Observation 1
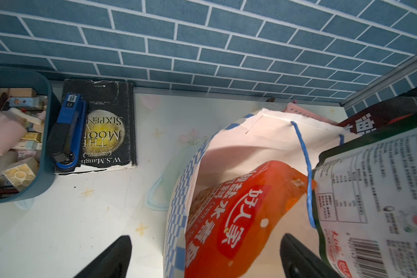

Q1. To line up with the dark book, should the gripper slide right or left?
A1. left

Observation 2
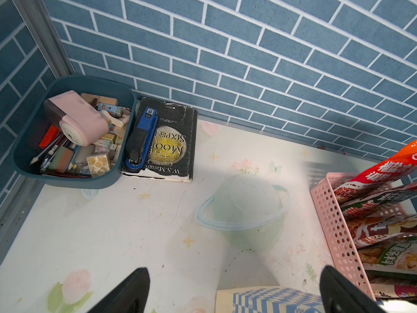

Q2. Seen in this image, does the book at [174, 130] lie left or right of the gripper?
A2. left

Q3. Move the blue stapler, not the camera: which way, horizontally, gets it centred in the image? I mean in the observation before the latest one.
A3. right

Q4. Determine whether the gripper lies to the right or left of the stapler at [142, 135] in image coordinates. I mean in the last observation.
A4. right

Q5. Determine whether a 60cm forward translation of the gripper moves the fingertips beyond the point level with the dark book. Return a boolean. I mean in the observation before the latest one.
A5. True

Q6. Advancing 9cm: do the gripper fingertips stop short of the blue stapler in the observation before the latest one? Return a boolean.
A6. True

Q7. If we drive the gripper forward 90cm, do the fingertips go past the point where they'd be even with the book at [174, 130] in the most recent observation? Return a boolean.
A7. True

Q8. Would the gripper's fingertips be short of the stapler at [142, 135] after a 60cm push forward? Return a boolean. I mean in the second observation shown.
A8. False

